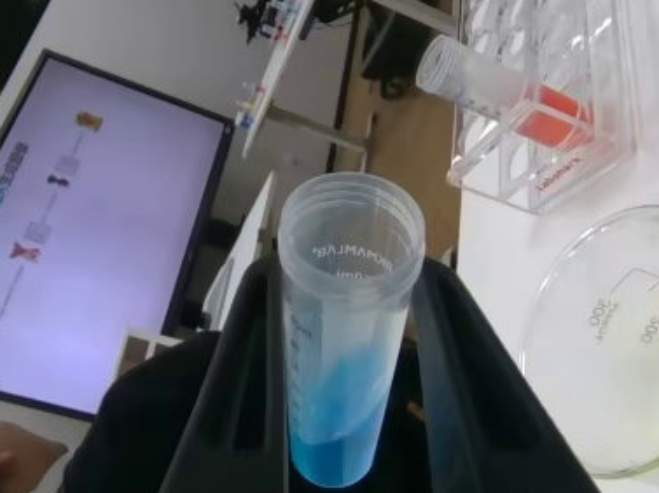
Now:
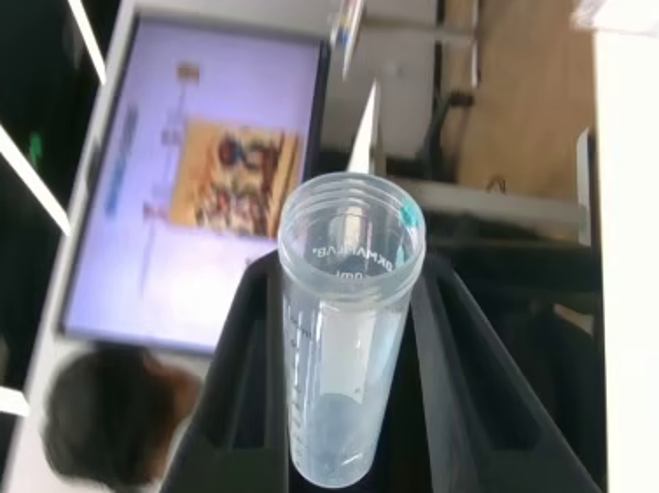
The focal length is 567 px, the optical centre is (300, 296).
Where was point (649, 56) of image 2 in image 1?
[500, 212]
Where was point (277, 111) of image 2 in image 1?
[173, 176]
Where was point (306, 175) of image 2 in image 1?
[192, 243]
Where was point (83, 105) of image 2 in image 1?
out of view
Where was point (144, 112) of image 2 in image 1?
[33, 151]
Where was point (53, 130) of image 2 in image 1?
out of view
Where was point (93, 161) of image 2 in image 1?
out of view
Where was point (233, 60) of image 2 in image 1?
[137, 119]
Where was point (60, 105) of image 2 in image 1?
out of view
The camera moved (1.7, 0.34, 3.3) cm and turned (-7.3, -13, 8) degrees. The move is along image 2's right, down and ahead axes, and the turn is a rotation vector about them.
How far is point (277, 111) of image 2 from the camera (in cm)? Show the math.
In image 1: (173, 176)
Lens distortion: small
Without the rotation = (173, 176) rotated by (7.3, 13, -8) degrees = (281, 113)
Parallax in x = 281 − 277 = 4 px, too small to triangulate
Estimated depth ≈ 313.0 cm
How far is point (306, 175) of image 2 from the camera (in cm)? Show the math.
In image 1: (192, 243)
Lens distortion: small
Without the rotation = (192, 243) rotated by (7.3, 13, -8) degrees = (310, 177)
Parallax in x = 310 − 306 = 4 px, too small to triangulate
Estimated depth ≈ 305.9 cm
